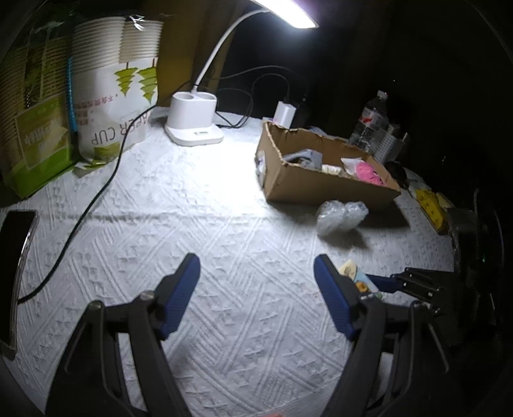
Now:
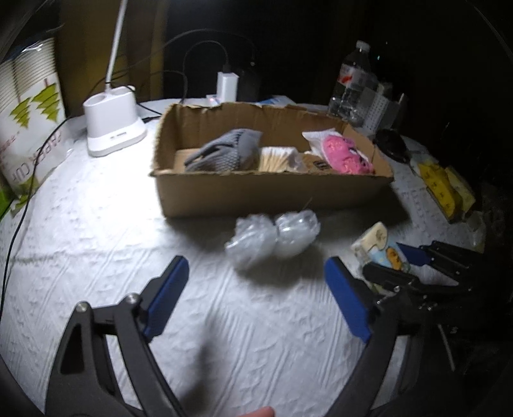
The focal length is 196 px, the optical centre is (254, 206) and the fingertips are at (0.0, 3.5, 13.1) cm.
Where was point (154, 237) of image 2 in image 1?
[262, 211]
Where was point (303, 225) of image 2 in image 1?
[359, 209]
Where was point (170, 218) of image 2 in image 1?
[270, 200]
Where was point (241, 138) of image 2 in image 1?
[313, 155]
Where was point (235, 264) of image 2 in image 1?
[319, 231]
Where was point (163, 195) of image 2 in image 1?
[281, 180]
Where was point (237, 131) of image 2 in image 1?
[309, 150]
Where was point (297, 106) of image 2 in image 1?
[340, 139]
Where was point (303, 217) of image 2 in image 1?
[358, 205]
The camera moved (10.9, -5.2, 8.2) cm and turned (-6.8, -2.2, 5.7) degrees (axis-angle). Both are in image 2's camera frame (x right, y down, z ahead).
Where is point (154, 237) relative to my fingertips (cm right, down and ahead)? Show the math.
Same point in image 1: (262, 211)
Lens distortion: too large to triangulate
Depth ≈ 16.0 cm
Right of the camera ≈ -9.1 cm
Down from the camera ≈ 2.8 cm
Offset = (right, down, depth) − fingertips = (-9.1, 2.8, 16.0) − (0.0, 3.5, 13.1) = (-9.1, -0.7, 2.9) cm
Between the fingers? no
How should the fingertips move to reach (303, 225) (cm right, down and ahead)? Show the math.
Same point in image 1: (359, 209)
Lens distortion: too large to triangulate
Depth ≈ 14.1 cm
Right of the camera = (x − centre x) × depth ÷ focal length = (303 − 254) × 14.1 ÷ 196 = 3.5 cm
Down from the camera = (y − centre y) × depth ÷ focal length = (225 − 206) × 14.1 ÷ 196 = 1.4 cm
Offset = (right, down, depth) − fingertips = (3.5, 1.4, 14.1) − (0.0, 3.5, 13.1) = (3.5, -2.1, 1.0) cm
Between the fingers? no
